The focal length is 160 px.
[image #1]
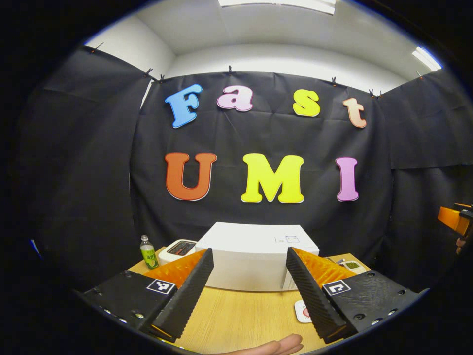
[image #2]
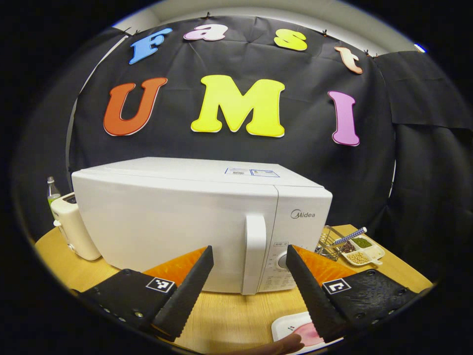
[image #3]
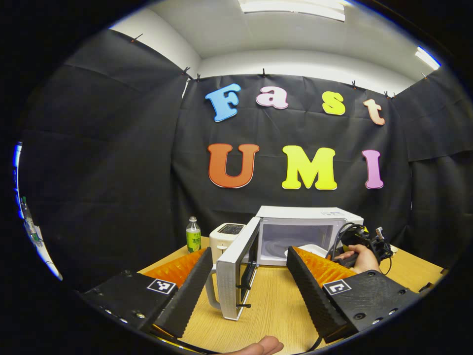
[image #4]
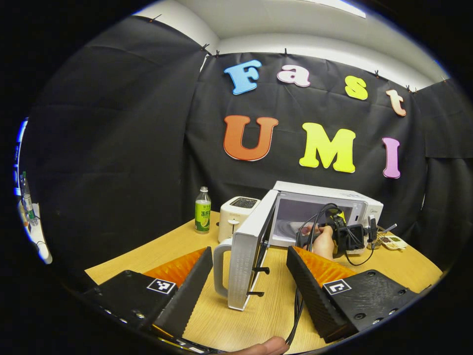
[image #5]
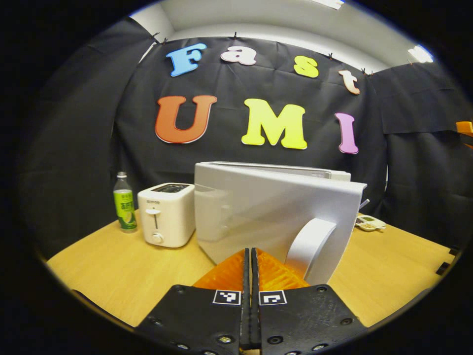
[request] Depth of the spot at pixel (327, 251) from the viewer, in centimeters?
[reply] 11.2
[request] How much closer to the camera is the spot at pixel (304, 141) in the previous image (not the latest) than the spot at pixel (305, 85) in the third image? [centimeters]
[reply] 12.0
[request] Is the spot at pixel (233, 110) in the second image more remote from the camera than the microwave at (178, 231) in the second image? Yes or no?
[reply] yes
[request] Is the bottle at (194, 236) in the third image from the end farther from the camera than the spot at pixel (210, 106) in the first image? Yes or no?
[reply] no
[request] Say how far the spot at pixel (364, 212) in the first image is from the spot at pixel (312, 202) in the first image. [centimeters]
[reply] 38.0
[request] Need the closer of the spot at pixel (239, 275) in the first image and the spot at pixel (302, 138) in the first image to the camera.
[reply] spot at pixel (239, 275) in the first image
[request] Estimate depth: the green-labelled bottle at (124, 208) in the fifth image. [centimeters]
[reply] 36.7
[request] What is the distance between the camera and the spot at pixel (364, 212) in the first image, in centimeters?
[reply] 70.2
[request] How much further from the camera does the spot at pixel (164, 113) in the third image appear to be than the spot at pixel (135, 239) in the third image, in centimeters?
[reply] 17.1
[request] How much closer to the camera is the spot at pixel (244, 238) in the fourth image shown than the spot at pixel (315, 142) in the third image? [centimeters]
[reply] 68.4
